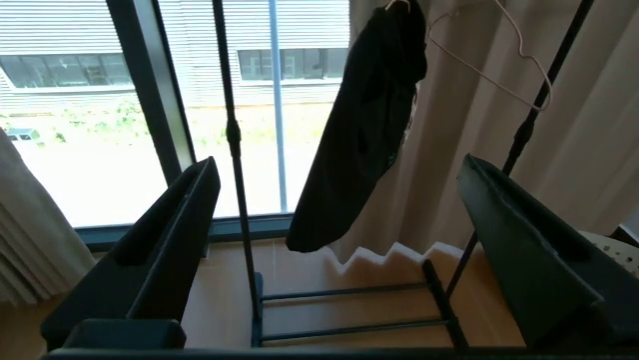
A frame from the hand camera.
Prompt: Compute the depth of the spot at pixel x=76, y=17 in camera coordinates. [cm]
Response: That's 105.0 cm.

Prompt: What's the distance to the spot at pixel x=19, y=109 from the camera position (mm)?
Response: Close to 1191 mm.

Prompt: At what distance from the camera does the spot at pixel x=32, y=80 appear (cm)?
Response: That's 114.9 cm.

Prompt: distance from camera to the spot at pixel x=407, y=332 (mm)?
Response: The depth is 1218 mm.

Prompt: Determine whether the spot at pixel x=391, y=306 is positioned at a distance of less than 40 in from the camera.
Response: no

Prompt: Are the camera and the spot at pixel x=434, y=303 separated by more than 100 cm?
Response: yes

